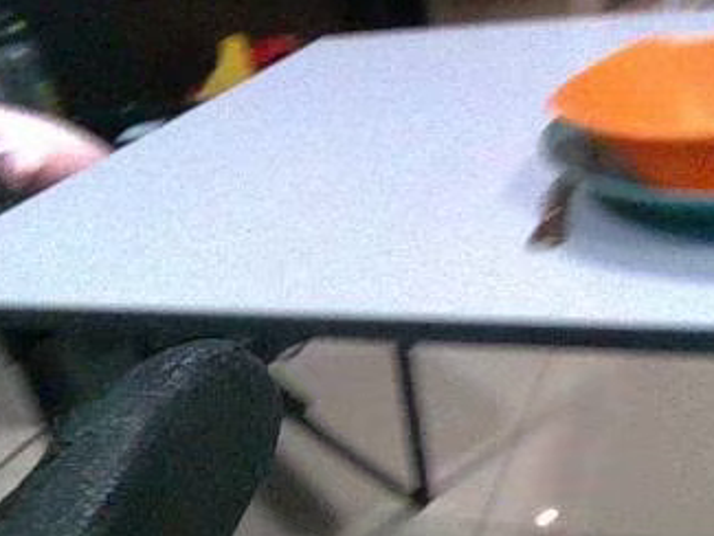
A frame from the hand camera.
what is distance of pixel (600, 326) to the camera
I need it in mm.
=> 370
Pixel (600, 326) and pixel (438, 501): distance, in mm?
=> 931
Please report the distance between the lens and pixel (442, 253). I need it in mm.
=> 456
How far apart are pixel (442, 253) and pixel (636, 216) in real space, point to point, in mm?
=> 101
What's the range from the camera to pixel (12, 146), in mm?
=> 1012
